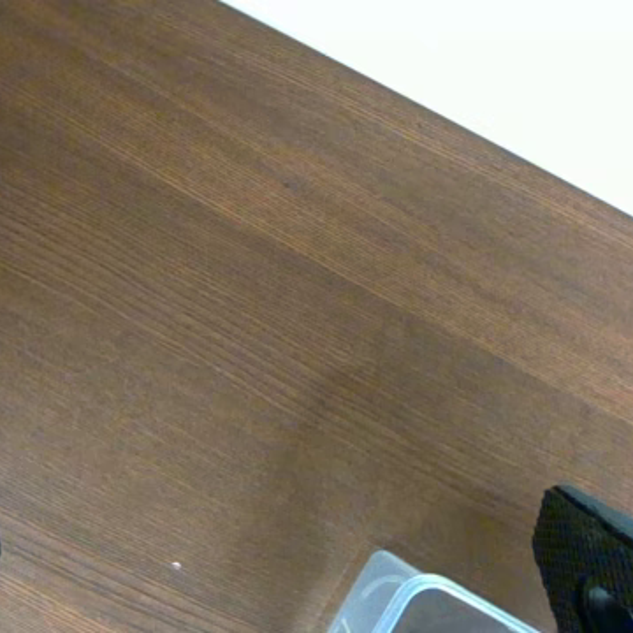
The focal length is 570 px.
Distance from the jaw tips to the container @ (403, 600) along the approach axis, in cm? Around 12.4 cm.
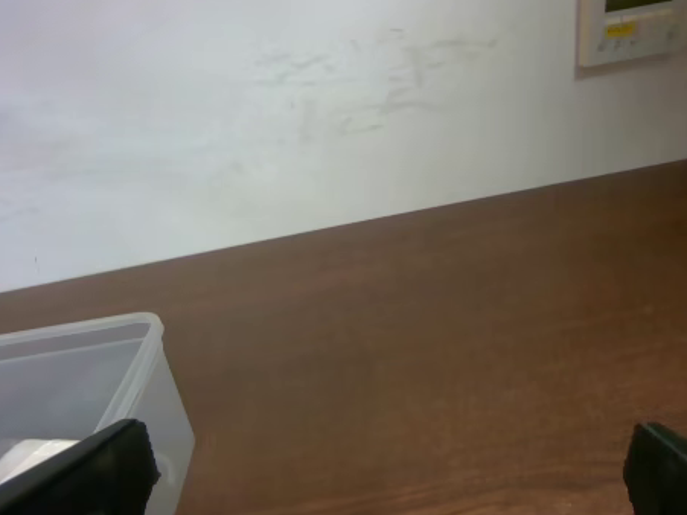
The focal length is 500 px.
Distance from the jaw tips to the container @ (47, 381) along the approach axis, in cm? Around 17.6 cm.
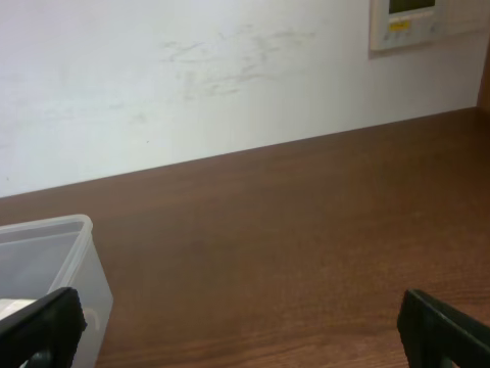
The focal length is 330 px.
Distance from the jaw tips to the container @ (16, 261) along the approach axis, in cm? Around 17.9 cm.
